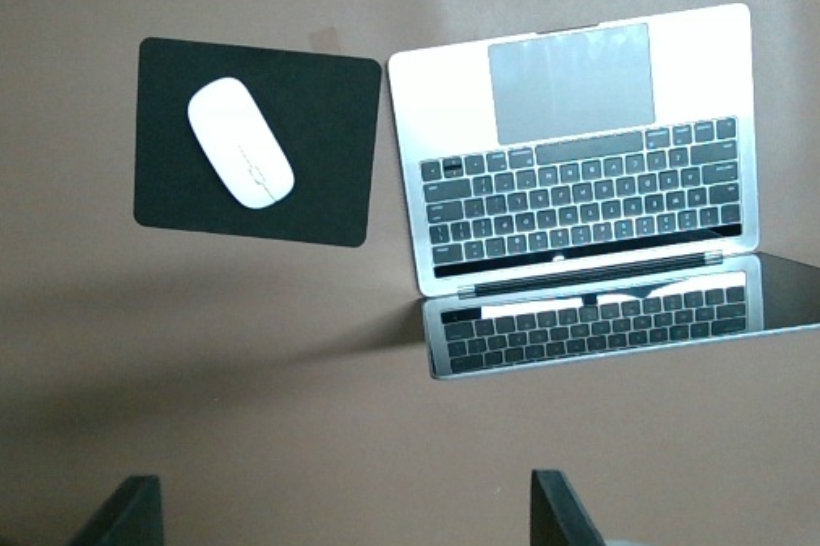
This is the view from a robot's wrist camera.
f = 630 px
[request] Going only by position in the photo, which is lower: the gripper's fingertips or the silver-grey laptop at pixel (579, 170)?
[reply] the gripper's fingertips
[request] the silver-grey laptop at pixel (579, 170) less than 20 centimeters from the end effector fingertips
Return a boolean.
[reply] false
